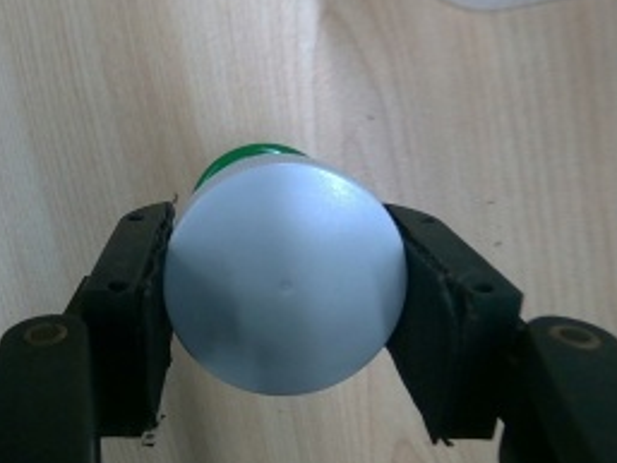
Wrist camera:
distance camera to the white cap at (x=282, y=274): 3.3 in
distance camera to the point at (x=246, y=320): 3.4 in
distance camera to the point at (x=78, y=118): 6.0 in
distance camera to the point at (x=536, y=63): 6.8 in
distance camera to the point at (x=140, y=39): 5.9 in
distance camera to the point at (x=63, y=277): 6.4 in
